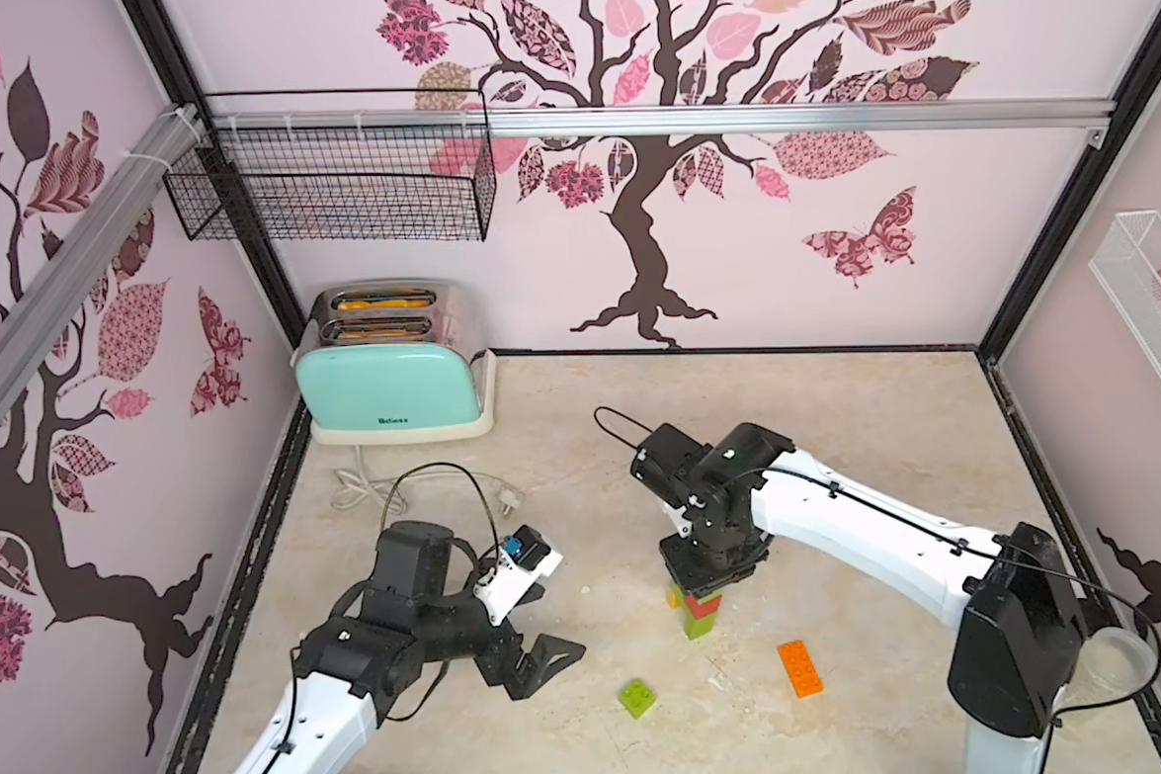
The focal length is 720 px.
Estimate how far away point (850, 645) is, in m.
0.908
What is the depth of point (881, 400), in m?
1.181
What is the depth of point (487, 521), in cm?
62.7
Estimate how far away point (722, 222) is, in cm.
109.5
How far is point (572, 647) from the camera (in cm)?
71.5
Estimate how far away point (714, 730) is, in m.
0.842
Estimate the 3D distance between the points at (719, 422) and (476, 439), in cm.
38.6
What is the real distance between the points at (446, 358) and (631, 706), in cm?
52.1
